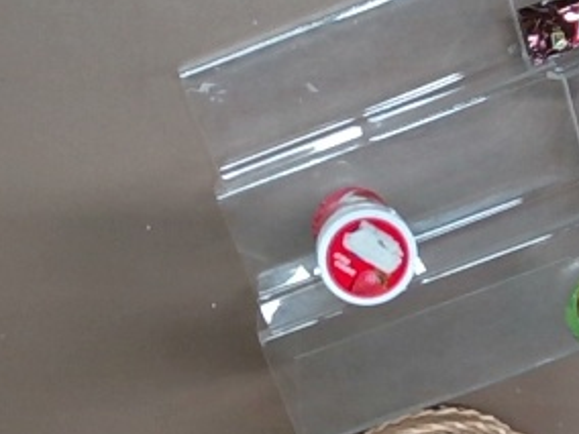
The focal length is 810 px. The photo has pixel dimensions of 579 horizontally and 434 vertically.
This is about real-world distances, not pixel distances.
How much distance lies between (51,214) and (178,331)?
0.412ft

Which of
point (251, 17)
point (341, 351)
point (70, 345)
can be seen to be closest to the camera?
point (341, 351)

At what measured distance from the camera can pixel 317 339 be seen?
52.5 cm

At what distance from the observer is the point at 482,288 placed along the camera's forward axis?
1.576 feet

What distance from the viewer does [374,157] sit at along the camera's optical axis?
575mm

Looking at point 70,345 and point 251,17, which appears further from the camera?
point 70,345

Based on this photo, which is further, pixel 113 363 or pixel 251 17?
pixel 113 363

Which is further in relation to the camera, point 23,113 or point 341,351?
point 23,113

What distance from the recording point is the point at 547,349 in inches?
18.87

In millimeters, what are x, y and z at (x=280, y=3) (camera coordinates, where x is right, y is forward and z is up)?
(-6, 556, 146)

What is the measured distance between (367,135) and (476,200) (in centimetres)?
9.4

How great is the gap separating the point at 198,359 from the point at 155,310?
0.163 ft

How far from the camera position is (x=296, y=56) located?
22.07 inches

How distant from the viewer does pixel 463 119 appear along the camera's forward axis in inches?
22.52

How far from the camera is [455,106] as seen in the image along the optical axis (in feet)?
1.86

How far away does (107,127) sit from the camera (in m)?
0.58

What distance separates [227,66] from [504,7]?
0.636ft

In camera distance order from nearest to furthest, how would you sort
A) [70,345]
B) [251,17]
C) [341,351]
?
[341,351] < [251,17] < [70,345]

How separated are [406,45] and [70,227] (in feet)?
0.90

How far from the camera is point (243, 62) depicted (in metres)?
0.56

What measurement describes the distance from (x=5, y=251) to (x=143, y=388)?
14.5cm

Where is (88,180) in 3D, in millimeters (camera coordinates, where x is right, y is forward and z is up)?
(-144, 586, 26)

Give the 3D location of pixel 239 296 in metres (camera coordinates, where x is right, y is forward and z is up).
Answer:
(-0.037, 0.604, -0.059)
